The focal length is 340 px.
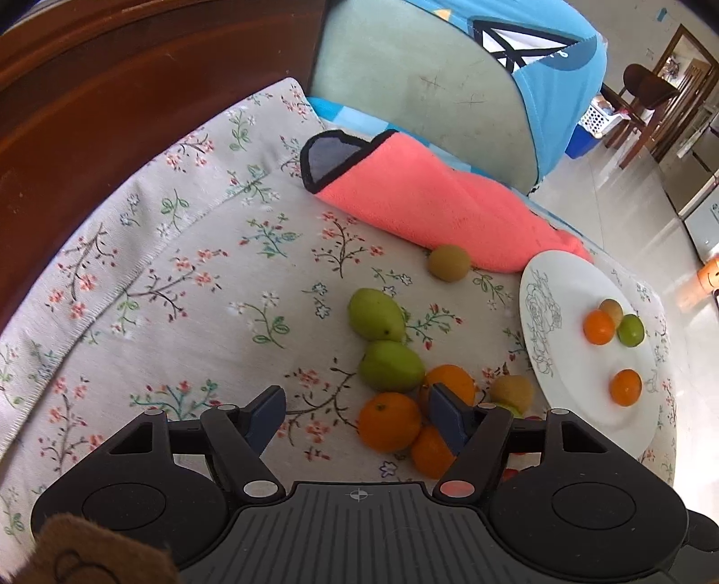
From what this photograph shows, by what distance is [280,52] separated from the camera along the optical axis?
0.256 m

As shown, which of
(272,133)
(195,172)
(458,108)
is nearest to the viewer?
(195,172)

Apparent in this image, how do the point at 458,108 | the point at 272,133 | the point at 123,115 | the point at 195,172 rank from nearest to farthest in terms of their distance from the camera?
the point at 123,115
the point at 195,172
the point at 272,133
the point at 458,108

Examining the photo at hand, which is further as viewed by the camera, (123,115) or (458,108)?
(458,108)

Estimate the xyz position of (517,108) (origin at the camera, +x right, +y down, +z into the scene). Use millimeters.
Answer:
(170, -220, 286)

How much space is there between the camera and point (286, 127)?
0.285 m

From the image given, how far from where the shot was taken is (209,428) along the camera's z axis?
3.23 inches

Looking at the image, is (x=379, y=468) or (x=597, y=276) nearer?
(x=379, y=468)

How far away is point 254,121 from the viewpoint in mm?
253

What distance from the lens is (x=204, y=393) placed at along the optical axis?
0.162 m

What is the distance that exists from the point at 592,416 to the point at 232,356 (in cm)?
26.1

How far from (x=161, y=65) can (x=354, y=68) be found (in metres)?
0.254

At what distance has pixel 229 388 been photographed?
167mm

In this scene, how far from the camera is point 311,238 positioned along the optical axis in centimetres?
23.1

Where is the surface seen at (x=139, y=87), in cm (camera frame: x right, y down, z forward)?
(-14.4, -14.6, 14.7)

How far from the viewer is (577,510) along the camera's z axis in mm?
47

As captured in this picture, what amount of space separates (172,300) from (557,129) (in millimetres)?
397

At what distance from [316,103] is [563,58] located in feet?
0.912

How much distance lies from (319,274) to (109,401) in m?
0.153

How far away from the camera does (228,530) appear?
49mm

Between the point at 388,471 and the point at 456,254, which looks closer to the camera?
the point at 388,471

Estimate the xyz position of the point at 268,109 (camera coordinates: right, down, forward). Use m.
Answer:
(-0.086, -0.188, 0.265)

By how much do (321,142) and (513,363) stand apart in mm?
253
